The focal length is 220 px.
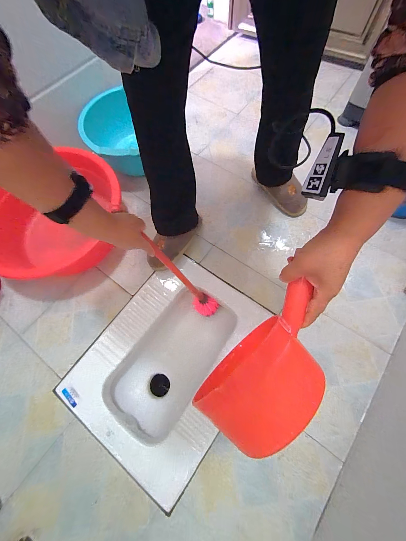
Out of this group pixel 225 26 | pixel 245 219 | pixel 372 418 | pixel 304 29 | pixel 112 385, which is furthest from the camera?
pixel 225 26

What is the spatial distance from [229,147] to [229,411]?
96.4 centimetres

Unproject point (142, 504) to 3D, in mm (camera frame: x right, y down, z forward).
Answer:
(-140, 542, 513)

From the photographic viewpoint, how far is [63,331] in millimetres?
677

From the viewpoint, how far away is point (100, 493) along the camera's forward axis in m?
0.527

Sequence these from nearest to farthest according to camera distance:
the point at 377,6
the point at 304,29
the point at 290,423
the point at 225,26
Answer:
the point at 290,423 → the point at 304,29 → the point at 377,6 → the point at 225,26

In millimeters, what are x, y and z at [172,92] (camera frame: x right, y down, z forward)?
(-66, -380, 471)

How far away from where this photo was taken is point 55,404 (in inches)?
23.88

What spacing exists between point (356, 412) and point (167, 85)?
893 mm

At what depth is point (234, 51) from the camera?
1211mm

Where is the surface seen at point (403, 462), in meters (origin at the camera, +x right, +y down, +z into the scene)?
(0.383, 0.368, 0.423)

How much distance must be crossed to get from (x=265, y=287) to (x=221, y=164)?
1.744 ft

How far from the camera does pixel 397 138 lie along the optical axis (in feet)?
0.668

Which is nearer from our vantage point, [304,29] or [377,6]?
[304,29]

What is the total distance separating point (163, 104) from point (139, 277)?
473 millimetres

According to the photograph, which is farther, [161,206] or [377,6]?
[377,6]

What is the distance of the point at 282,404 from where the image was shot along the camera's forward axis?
24.1cm

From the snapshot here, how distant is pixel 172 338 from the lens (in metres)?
0.760

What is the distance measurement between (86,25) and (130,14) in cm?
4.8

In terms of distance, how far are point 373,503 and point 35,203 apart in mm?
780

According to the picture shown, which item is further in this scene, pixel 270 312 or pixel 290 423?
pixel 270 312

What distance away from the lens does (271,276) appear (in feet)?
2.289

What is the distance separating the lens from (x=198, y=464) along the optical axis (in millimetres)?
546
